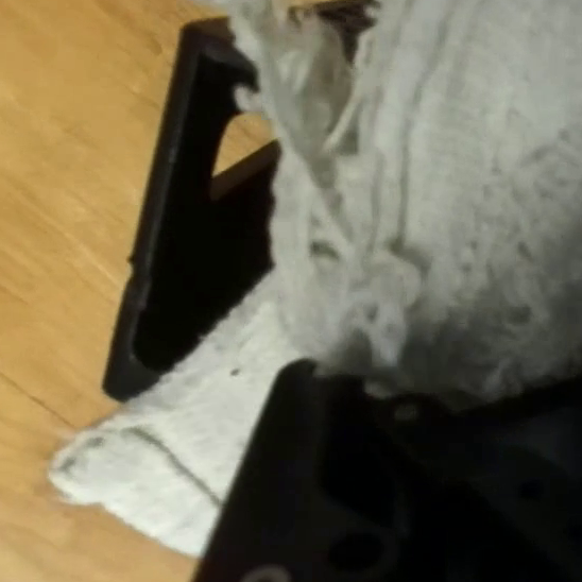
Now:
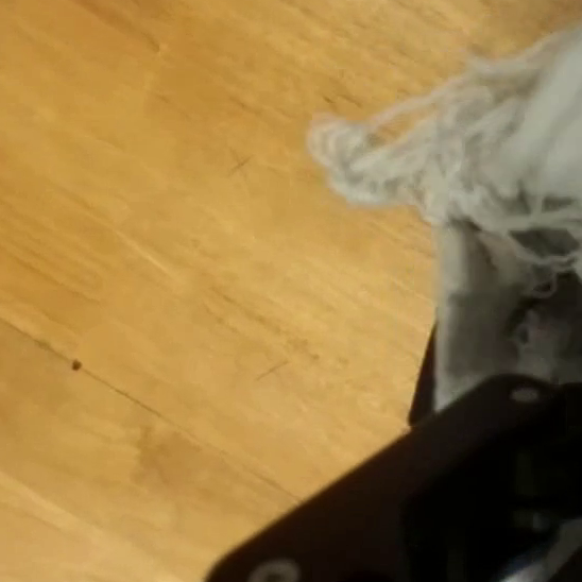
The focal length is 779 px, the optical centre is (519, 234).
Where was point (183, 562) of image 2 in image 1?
[75, 579]
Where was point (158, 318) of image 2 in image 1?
[97, 330]
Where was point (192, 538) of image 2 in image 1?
[91, 557]
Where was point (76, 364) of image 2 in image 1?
out of view
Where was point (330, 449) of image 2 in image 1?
hidden
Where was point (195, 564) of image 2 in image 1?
out of view
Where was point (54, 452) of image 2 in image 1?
out of view
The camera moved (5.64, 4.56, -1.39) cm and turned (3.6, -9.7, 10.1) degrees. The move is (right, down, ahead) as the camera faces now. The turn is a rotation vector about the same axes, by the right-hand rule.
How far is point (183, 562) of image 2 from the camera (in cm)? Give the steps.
Same point in image 1: (75, 579)
Lens distortion: small
Without the rotation = (75, 579) rotated by (-3.6, 9.7, -10.1) degrees = (291, 671)
Shift in y = 671 − 562 = 109 px
Pixels from centre = 671 − 234 = 437 px
Depth = (focal length × move down − pixels from centre × move ahead) ÷ shift = (779 × 4.56 − 437 × (-1.39)) ÷ 109 = (3552.24 − (-607.43)) ÷ 109 = 4159.67 ÷ 109 = 38.2 cm
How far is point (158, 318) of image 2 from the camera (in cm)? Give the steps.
Same point in image 1: (97, 330)
Lens distortion: small
Without the rotation = (97, 330) rotated by (-3.6, 9.7, -10.1) degrees = (276, 429)
Shift in x = 276 − 158 = 118 px
Pixels from centre = 276 − 519 = -243 px
Depth = (focal length × move right − pixels from centre × move ahead) ÷ shift = (779 × 5.64 − (-243) × (-1.39)) ÷ 118 = (4393.56 − 337.77) ÷ 118 = 4055.79 ÷ 118 = 34.4 cm
